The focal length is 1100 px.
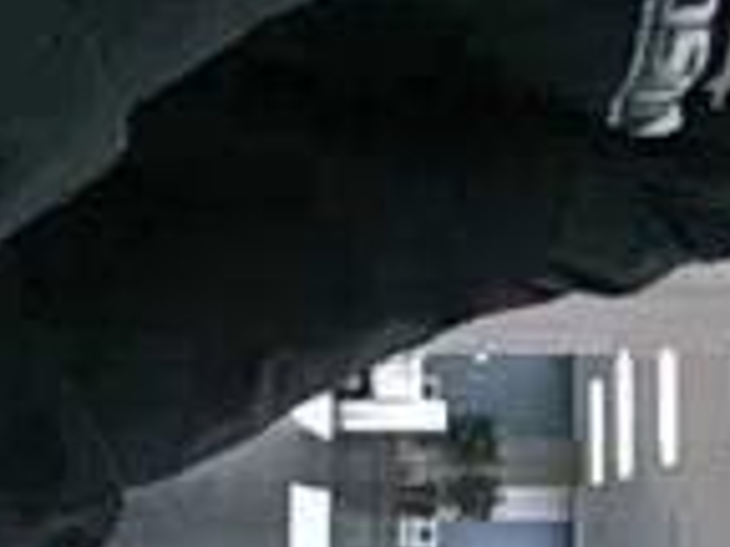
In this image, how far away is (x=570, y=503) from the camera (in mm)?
10547

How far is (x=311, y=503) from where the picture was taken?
7.486m

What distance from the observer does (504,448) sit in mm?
10876

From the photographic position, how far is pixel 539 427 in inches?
428.93

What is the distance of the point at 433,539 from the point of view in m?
10.651
